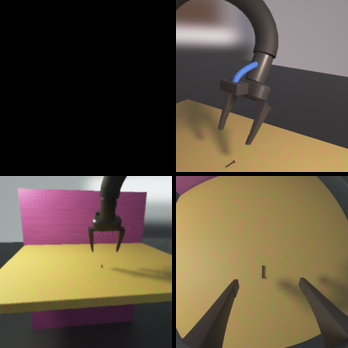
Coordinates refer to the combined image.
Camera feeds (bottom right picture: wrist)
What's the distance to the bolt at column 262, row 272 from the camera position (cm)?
18.7
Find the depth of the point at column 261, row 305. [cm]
18.3
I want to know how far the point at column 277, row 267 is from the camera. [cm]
19.4
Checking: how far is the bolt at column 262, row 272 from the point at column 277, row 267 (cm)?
3.6
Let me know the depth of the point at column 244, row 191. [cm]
22.2
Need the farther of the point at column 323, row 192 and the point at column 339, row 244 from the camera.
point at column 323, row 192
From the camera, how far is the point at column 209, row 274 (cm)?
18.9
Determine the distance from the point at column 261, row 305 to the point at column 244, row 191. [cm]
34.4
